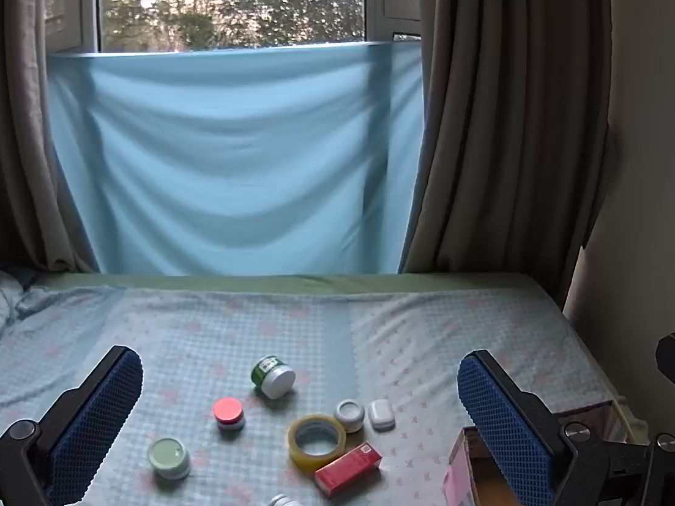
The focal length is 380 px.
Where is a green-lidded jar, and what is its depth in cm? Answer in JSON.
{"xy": [272, 376], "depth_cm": 65.5}
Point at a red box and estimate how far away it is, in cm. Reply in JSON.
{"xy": [361, 459], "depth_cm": 52.0}
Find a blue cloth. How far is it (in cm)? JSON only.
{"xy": [232, 161], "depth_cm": 112.3}
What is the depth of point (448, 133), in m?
0.865
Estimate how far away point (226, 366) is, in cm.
74.8
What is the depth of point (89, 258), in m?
1.223
